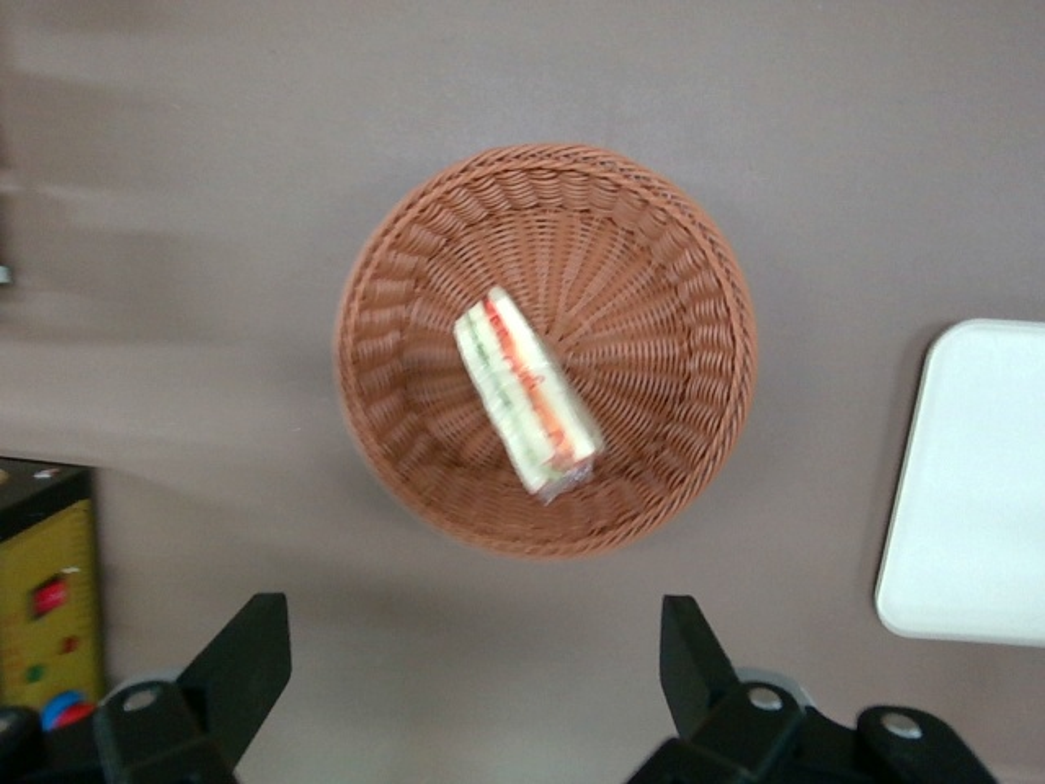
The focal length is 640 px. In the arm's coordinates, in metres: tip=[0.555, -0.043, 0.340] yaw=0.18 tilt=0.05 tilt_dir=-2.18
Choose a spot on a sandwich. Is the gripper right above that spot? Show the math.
Sandwich: at (526, 394)
Spot straight below the gripper: (519, 406)
Gap right in the image ≈ 0.004 m
Gap up in the image ≈ 0.007 m
Image right, in the arm's axes = (cos(yaw), sin(yaw)) = (cos(0.18), sin(0.18)) = (0.984, 0.179)
Image up, in the arm's axes = (-sin(yaw), cos(yaw)) = (-0.179, 0.984)
Move = gap right * image right + gap up * image up = 0.004 * (0.984, 0.179) + 0.007 * (-0.179, 0.984) = (0.003, 0.008) m
New position = tip + move = (0.555, -0.043) + (0.003, 0.008) = (0.558, -0.035) m
Distance to move = sqrt(0.003^2 + 0.008^2) = 0.009 m
Lined up (within 0.02 m)? 0.009 < 0.02, so yes
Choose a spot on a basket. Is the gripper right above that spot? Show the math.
Basket: at (670, 327)
Spot straight below the gripper: (519, 406)
Gap right in the image ≈ 0.110 m
Gap up in the image ≈ 0.041 m
Image right, in the arm's axes = (cos(yaw), sin(yaw)) = (cos(0.18), sin(0.18)) = (0.984, 0.179)
Image up, in the arm's axes = (-sin(yaw), cos(yaw)) = (-0.179, 0.984)
Move = gap right * image right + gap up * image up = 0.110 * (0.984, 0.179) + 0.041 * (-0.179, 0.984) = (0.101, 0.060) m
New position = tip + move = (0.555, -0.043) + (0.101, 0.060) = (0.656, 0.017) m
Distance to move = sqrt(0.101^2 + 0.060^2) = 0.117 m
Lined up (within 0.02 m)? 0.117 >= 0.02, so no
